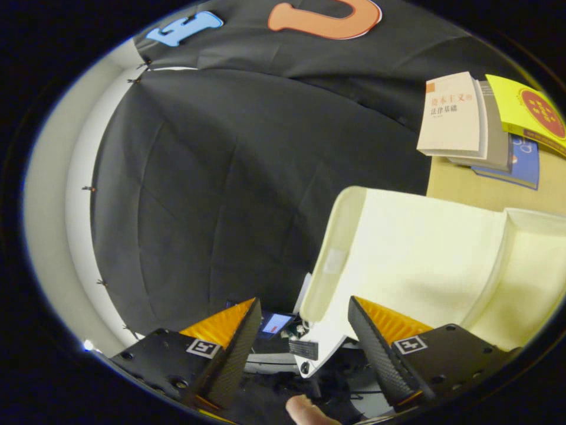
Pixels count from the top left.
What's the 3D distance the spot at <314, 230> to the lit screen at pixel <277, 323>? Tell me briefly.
51.3 cm or so.
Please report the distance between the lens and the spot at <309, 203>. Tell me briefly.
Close to 80.6 cm.
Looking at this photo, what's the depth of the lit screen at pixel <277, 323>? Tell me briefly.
Somewhere near 68.3 cm.
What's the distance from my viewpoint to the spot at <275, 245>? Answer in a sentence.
The spot at <275, 245> sits about 85.2 cm away.
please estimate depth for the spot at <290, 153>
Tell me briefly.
Looks like 73.1 cm.
